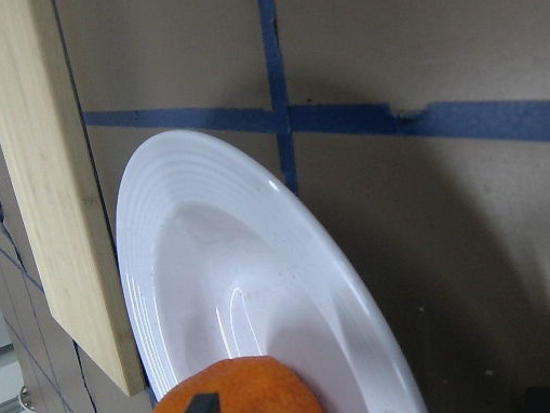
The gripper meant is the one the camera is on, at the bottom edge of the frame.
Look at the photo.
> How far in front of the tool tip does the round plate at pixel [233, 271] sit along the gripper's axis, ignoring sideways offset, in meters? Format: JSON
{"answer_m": 0.075}
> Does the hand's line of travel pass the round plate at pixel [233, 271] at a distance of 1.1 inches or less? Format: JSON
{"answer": false}
